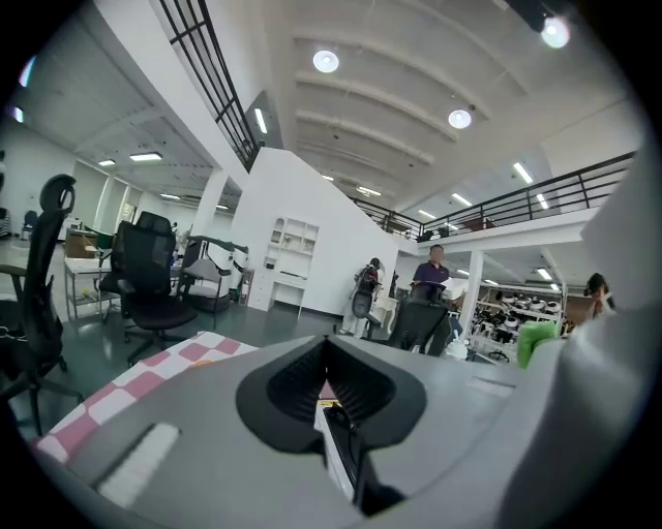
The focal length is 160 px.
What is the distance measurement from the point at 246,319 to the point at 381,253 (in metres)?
3.036

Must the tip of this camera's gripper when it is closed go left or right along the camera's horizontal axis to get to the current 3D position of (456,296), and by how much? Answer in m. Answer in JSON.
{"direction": "right", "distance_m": 1.587}

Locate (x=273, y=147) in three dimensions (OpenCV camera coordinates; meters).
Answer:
(-1.962, -4.301, 4.922)

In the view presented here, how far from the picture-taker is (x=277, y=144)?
4.725 m

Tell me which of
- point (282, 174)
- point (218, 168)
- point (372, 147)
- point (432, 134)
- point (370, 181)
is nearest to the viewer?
point (218, 168)

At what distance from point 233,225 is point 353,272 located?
2.864 meters

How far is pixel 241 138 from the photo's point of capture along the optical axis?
270.2cm

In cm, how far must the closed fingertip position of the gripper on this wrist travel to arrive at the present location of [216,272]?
225.6

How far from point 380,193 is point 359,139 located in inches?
123.36

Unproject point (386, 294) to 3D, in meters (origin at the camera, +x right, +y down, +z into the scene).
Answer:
(1.429, 0.799, 3.504)

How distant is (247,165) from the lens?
3224 mm

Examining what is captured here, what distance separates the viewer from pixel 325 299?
3.335 m

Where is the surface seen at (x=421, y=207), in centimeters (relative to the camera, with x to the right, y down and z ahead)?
(489.1, -278.4, 701.2)

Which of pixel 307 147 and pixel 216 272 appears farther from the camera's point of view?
pixel 307 147

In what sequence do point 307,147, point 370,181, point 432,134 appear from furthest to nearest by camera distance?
1. point 370,181
2. point 307,147
3. point 432,134

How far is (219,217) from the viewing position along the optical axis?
4633mm

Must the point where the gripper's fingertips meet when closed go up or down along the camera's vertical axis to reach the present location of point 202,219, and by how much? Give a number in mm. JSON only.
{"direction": "up", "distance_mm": 780}

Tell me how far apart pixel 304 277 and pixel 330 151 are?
223.70 inches

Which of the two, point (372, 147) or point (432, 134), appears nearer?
point (432, 134)

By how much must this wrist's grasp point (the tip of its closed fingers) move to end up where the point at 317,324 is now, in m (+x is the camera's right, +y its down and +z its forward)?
(-0.174, 1.136, 2.667)

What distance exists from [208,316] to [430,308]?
2547mm

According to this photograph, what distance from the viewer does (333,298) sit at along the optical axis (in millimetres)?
3363

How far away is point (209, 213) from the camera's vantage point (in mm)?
2325

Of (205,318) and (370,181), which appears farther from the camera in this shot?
(370,181)

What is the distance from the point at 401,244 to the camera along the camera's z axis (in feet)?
16.561

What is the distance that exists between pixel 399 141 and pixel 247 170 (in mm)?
5299

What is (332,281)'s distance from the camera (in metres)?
3.346
